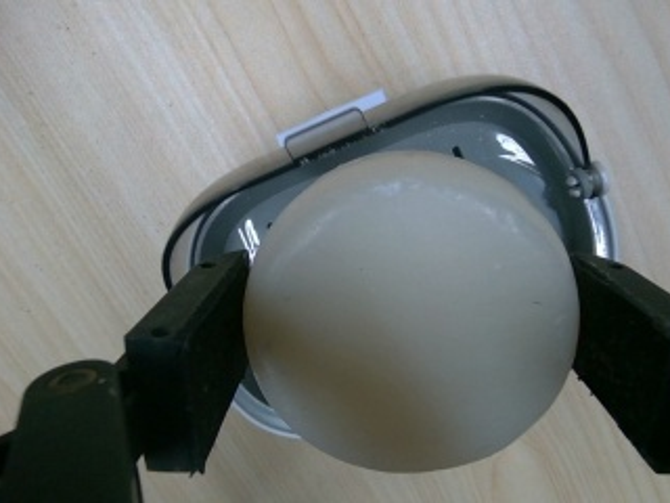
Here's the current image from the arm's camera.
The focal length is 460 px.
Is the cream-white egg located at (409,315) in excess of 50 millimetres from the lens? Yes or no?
yes

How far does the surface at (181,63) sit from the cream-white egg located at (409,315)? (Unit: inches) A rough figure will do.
6

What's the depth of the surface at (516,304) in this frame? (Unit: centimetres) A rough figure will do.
8

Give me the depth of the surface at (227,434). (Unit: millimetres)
210

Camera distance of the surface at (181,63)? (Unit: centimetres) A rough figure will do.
17

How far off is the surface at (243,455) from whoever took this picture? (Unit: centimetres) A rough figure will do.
21

